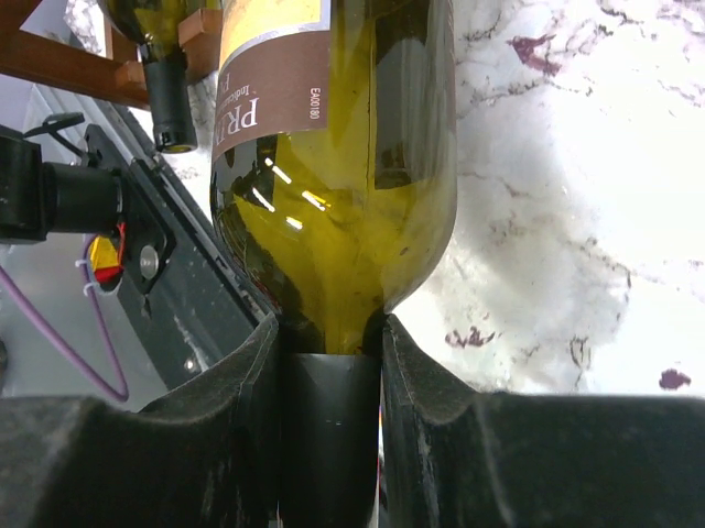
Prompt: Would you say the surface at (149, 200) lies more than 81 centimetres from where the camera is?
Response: no

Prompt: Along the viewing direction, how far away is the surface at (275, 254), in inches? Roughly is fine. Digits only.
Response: 4

